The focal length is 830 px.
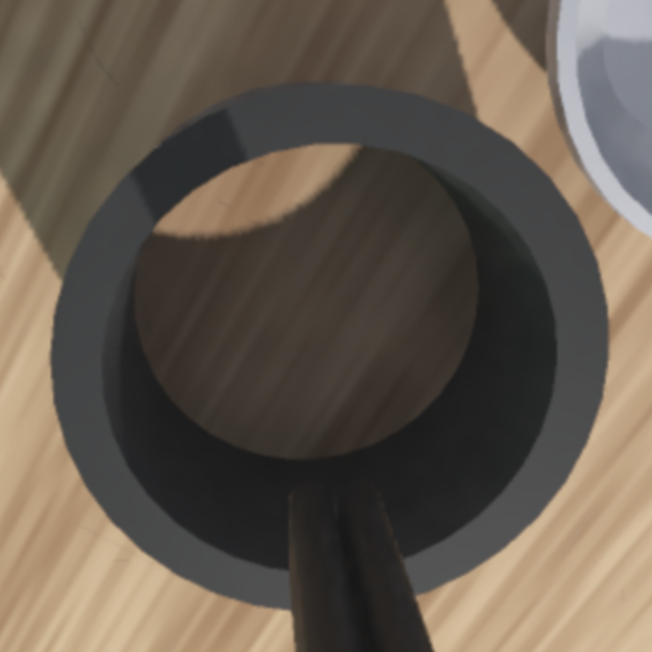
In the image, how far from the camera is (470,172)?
133 mm

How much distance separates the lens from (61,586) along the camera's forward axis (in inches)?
7.87

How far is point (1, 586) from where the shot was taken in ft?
0.650

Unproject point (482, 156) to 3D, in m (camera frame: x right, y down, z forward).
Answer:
(0.023, -0.026, 0.132)

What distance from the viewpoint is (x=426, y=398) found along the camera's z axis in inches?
7.68

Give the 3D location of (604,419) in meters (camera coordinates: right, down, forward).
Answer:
(0.064, 0.022, 0.201)

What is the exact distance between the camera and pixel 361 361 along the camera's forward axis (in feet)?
0.626

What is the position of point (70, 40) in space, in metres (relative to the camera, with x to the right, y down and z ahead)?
(-0.051, -0.057, 0.165)

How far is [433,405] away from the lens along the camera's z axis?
0.635ft

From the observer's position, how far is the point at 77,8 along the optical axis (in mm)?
164

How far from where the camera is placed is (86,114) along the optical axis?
0.555 ft

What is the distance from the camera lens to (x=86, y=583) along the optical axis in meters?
0.200
